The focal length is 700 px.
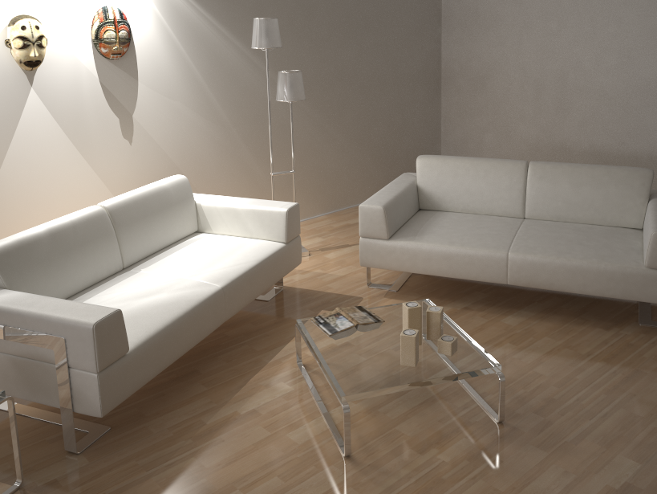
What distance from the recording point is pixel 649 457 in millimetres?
2812

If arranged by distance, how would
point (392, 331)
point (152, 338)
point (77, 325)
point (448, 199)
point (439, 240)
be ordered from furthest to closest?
point (448, 199), point (439, 240), point (392, 331), point (152, 338), point (77, 325)

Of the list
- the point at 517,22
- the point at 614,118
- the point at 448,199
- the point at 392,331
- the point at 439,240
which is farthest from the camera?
the point at 517,22

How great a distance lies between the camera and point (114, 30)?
170 inches

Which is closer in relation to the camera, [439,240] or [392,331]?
[392,331]

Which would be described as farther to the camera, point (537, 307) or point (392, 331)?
point (537, 307)

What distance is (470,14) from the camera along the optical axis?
615 centimetres

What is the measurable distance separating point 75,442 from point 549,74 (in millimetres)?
4547

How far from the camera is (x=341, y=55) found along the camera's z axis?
5.69 m

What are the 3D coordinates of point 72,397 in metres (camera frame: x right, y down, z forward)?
(-1.00, 0.57, 2.88)

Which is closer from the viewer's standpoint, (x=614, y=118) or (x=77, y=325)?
(x=77, y=325)

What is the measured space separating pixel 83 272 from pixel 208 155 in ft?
5.90

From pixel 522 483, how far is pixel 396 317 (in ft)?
3.27

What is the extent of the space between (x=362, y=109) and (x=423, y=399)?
3.32 meters

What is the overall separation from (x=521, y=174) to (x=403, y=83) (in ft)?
7.26

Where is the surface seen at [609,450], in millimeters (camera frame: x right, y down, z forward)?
(1101, 786, 2865)

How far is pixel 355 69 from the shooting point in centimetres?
584

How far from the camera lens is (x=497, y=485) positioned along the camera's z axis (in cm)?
270

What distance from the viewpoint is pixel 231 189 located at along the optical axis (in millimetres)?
5296

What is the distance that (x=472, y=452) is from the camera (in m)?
2.88

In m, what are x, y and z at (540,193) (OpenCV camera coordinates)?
(1.32, -0.33, 4.33)

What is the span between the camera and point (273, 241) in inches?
165

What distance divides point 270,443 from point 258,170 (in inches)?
110
